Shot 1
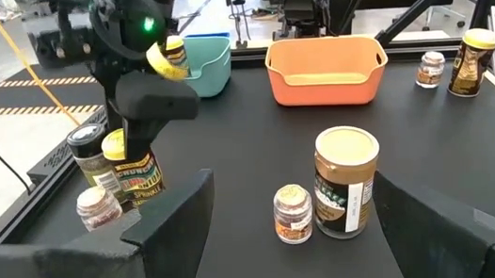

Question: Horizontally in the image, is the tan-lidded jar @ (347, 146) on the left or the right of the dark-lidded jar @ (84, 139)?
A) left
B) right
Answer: B

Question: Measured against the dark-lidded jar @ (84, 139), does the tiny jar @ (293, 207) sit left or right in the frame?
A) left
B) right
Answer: B

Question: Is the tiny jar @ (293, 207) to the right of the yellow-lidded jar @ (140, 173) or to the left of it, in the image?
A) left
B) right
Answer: B

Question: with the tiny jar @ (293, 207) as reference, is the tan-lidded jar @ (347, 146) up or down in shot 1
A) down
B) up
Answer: B

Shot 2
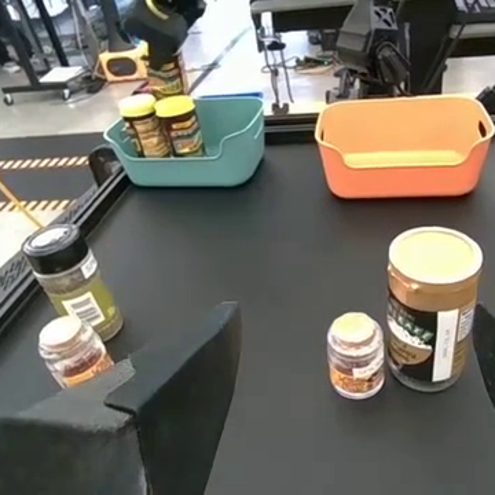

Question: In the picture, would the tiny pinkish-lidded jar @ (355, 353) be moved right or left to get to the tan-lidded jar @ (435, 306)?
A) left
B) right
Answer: B

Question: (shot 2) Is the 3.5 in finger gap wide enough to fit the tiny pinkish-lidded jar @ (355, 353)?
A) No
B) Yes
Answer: B

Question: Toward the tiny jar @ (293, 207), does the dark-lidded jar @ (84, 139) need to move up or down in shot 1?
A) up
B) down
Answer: B

